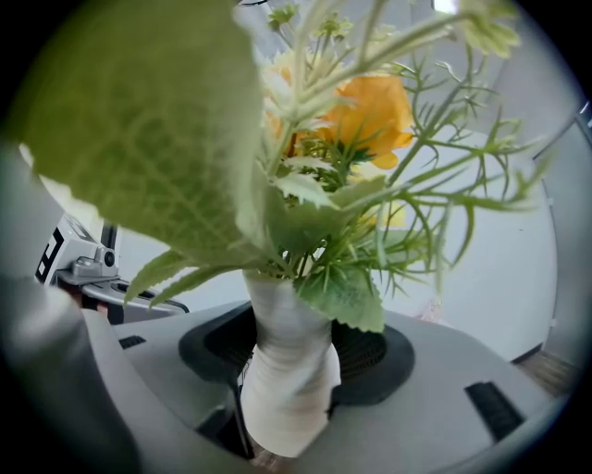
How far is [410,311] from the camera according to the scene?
0.733 m

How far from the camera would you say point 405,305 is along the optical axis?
2.489 ft

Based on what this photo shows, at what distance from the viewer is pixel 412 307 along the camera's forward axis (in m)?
0.734

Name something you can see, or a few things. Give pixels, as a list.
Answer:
- white vase (285, 383)
